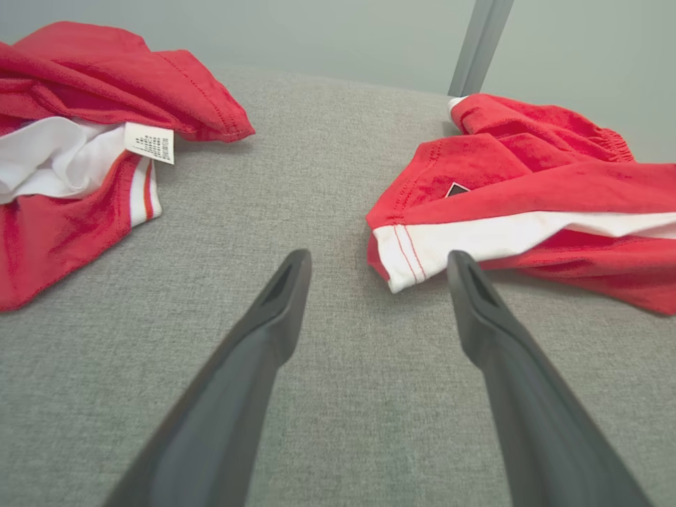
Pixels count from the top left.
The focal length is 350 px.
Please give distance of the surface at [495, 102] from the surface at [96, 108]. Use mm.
287

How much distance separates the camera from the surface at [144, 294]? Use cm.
16.9

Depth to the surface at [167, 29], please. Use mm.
612

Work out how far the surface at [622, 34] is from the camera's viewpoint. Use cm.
61.2

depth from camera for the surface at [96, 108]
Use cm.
21.0

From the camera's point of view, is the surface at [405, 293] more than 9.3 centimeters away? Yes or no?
Yes

